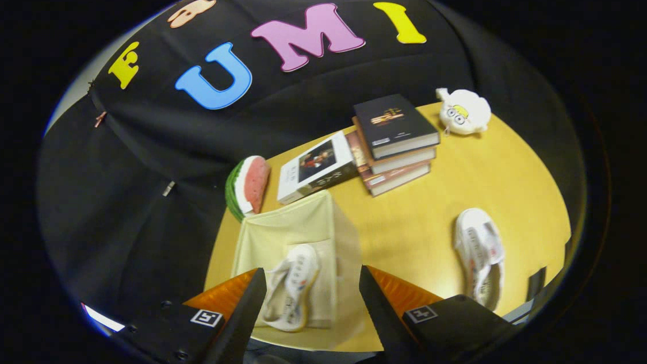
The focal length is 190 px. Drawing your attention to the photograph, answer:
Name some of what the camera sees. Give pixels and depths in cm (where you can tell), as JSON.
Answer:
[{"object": "open storage box", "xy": [296, 225], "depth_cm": 34.9}, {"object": "white shoe", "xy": [290, 285]}, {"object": "watermelon-slice toy", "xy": [247, 186], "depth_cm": 61.4}]

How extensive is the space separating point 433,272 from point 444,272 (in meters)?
0.024

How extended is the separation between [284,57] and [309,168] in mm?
516

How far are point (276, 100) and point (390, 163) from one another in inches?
22.27

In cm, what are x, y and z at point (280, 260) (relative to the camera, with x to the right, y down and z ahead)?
(-9.8, 20.7, 39.0)

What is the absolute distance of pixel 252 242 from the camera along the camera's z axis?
0.351 m

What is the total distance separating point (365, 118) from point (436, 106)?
1.164 ft

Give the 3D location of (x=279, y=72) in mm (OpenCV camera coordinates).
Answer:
(-164, -502, 610)

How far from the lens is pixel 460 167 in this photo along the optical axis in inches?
15.33

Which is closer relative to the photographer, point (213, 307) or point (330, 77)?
point (213, 307)

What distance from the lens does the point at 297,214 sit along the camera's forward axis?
325 millimetres

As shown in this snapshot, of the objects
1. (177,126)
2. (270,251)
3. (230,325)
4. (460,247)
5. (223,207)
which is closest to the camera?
(230,325)

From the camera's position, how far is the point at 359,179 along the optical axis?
1.706 ft

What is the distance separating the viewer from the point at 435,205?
1.209 ft

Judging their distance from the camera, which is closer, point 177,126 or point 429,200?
point 429,200

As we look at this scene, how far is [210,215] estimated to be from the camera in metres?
1.031

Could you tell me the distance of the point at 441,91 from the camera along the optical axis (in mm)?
451

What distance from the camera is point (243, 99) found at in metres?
0.685
